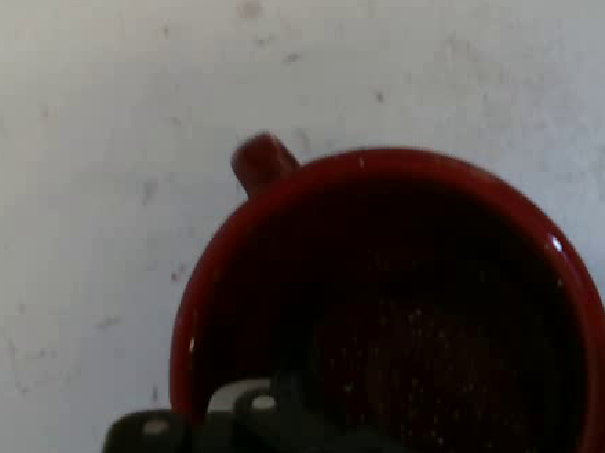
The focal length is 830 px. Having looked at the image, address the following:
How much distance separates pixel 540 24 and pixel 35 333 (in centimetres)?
20.8

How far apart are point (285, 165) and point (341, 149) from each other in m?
0.064

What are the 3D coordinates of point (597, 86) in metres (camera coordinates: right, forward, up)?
(0.096, 0.266, 0.046)

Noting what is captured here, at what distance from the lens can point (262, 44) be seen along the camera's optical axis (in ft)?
0.995

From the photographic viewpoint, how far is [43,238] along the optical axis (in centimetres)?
31.4

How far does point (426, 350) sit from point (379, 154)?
0.293 ft

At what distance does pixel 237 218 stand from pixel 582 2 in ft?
0.494

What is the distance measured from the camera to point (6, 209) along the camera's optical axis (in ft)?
1.052

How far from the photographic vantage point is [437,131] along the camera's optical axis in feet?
0.915

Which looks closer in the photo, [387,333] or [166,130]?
[387,333]

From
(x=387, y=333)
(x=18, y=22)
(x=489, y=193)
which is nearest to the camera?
(x=489, y=193)

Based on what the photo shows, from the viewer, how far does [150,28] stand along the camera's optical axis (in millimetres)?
318

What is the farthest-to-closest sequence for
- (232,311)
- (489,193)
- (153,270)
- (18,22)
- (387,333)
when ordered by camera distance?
1. (18,22)
2. (153,270)
3. (387,333)
4. (232,311)
5. (489,193)

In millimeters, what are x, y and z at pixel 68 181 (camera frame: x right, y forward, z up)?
(-87, 315, 17)

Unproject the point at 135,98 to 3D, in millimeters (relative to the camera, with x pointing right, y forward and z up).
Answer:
(-62, 314, 48)

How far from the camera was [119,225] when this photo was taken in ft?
1.005

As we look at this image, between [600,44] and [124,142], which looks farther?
[124,142]

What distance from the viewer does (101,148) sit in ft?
1.030

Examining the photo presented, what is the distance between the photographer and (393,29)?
290 millimetres

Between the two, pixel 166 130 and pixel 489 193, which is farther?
pixel 166 130

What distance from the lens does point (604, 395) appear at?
175mm

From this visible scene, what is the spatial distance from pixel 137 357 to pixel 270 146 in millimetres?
106

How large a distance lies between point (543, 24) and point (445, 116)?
4.5 centimetres
